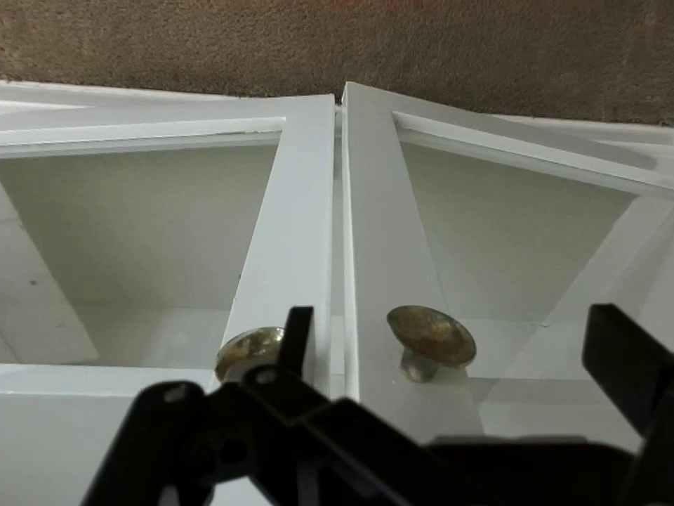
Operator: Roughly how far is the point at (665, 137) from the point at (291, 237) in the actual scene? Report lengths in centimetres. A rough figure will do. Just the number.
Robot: 67
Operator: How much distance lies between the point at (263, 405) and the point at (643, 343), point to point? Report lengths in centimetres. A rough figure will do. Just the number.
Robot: 10
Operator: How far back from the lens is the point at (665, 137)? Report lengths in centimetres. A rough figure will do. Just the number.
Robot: 74
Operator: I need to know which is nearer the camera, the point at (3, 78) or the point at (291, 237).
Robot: point at (291, 237)
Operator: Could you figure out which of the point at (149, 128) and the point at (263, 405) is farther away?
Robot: point at (149, 128)
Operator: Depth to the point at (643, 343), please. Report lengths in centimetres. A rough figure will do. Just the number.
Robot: 13
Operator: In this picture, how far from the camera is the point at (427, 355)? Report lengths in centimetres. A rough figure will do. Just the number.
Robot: 22
